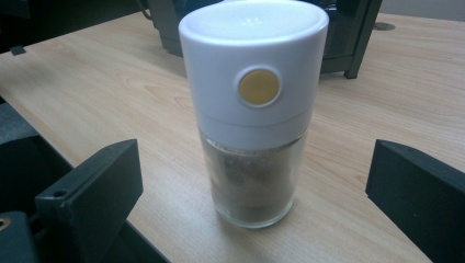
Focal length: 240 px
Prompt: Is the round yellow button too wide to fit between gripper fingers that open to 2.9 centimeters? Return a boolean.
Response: False

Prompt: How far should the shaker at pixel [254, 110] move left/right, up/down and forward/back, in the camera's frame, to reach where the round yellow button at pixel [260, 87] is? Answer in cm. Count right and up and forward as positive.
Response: [+0.1, +0.7, -0.6]

